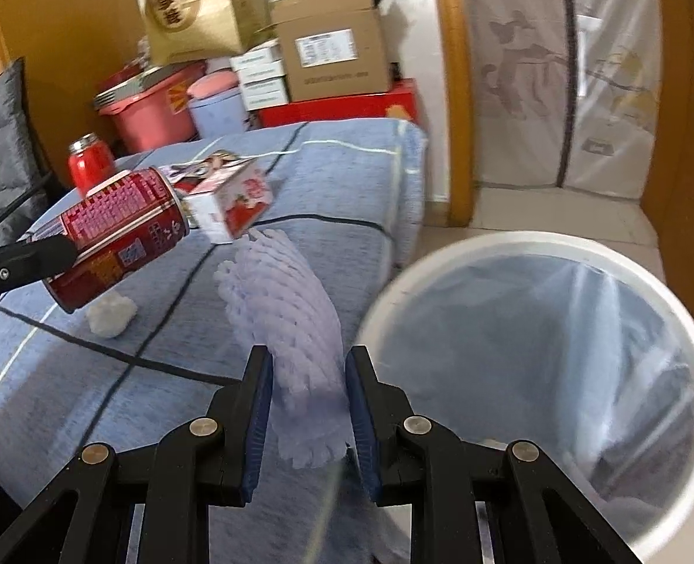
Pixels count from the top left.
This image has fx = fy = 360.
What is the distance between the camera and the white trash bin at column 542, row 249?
249 mm.

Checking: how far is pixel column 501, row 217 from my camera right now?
1140 mm.

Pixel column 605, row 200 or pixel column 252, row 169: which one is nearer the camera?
Pixel column 252, row 169.

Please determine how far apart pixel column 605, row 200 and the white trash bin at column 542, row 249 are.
1279 mm.

